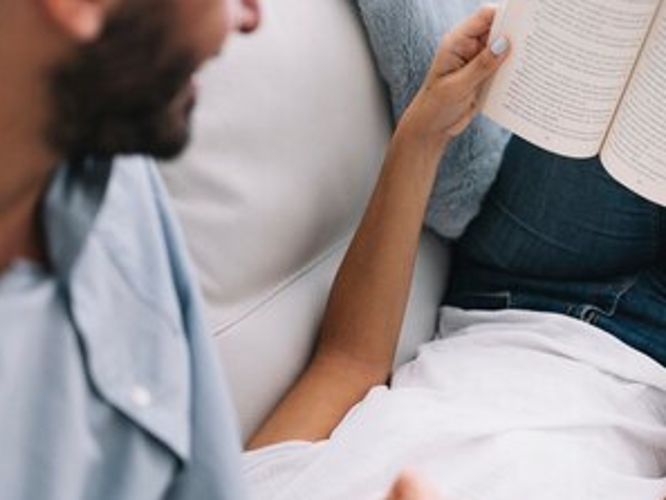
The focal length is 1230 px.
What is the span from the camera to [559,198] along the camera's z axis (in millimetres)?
1396

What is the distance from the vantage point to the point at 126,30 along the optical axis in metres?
0.69

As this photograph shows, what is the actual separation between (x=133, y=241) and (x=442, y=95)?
0.44 m

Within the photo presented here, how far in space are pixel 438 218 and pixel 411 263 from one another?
0.54 feet

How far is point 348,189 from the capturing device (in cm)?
132

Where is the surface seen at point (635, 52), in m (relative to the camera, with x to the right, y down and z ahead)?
(0.29, -0.19, 1.19)

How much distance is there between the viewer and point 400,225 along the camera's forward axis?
4.10 ft

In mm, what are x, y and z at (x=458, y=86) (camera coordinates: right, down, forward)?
(124, -161, 1218)

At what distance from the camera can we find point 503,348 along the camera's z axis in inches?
51.8

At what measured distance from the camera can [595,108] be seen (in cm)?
121

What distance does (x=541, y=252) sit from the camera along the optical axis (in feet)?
4.64

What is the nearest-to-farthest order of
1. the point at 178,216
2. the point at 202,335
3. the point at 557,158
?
the point at 202,335 < the point at 178,216 < the point at 557,158

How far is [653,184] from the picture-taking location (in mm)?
1173

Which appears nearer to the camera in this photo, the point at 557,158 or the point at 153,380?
the point at 153,380

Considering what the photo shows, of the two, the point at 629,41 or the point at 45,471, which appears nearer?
the point at 45,471

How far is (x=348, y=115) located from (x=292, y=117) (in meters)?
0.10

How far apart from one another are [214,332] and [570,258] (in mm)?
462

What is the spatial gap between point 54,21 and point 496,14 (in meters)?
0.63

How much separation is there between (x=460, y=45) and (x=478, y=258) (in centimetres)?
32

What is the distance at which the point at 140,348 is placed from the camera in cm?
86

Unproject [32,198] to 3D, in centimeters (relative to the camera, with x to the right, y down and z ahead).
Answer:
(-19, -3, 79)

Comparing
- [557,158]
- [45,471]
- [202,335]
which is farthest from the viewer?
[557,158]
